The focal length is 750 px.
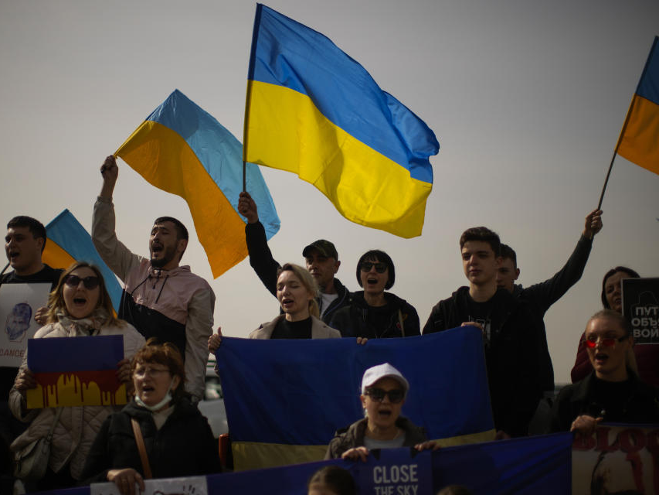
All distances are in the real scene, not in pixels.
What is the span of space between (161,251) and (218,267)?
1503mm

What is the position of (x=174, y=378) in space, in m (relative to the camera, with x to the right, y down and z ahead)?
(-0.99, 0.84, 4.80)

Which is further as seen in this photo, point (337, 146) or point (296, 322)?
point (337, 146)

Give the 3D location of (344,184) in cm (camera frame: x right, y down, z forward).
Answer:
(14, -62, 739)

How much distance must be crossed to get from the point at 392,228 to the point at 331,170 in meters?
0.82

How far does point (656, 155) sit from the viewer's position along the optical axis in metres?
7.51

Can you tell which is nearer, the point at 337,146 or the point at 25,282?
the point at 25,282

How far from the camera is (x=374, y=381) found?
4427 mm

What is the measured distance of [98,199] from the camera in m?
6.36

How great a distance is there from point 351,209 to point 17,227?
9.92 ft

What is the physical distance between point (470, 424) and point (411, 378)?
1.74 ft

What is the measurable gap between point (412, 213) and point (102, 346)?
3462 millimetres

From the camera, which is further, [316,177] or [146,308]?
[316,177]

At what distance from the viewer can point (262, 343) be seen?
220 inches

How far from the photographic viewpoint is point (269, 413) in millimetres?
5505

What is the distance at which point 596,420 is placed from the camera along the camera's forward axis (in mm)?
4494

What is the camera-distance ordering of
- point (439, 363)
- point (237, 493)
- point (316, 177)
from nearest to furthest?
point (237, 493) → point (439, 363) → point (316, 177)

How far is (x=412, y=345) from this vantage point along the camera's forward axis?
5613 millimetres

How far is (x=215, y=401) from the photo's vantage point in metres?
13.5

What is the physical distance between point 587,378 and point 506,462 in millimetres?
764

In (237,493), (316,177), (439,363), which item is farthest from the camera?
(316,177)

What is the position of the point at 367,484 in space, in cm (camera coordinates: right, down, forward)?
(22, 136, 429)

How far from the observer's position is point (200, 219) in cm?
761
